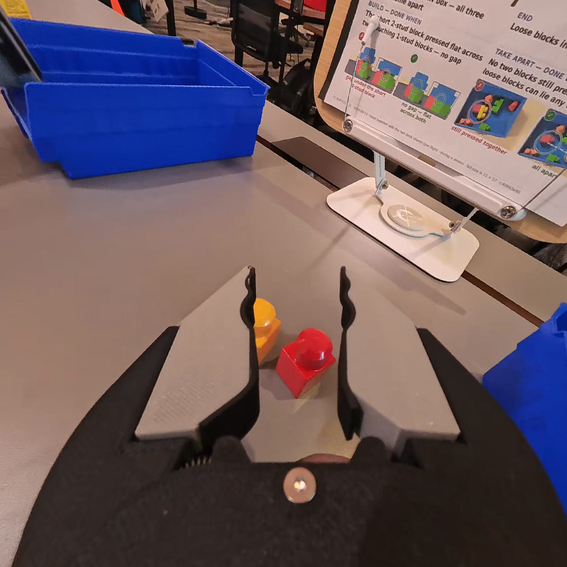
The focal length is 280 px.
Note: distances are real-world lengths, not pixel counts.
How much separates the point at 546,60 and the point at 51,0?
48.72 inches

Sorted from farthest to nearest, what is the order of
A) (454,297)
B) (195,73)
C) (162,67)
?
(195,73)
(162,67)
(454,297)

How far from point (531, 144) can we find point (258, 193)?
311mm

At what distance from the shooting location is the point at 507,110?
243mm

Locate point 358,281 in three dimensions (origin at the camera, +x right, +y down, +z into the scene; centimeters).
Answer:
(3.3, 0.0, 11.7)

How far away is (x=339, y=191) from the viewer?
18.07 inches

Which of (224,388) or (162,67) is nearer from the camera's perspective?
(224,388)

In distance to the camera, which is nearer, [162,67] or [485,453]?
[485,453]

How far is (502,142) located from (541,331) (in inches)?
6.82

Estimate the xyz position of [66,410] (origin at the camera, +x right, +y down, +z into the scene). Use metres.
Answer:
(-0.146, 0.087, 0.193)

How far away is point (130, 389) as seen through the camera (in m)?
0.07

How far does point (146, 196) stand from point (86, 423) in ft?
1.16

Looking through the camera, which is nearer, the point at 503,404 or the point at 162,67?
the point at 503,404

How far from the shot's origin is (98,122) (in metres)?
0.32

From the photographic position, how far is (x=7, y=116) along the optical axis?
425mm

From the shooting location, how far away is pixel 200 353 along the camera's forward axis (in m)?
0.08

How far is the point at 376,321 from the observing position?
3.67 inches

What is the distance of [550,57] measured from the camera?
0.22 m

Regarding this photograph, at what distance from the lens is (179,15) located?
443.8 cm

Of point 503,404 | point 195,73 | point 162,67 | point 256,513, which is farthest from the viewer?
point 195,73

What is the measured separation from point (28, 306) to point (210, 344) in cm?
24.0

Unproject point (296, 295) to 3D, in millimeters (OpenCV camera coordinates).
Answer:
(15, 15, 297)

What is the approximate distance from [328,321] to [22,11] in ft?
2.87
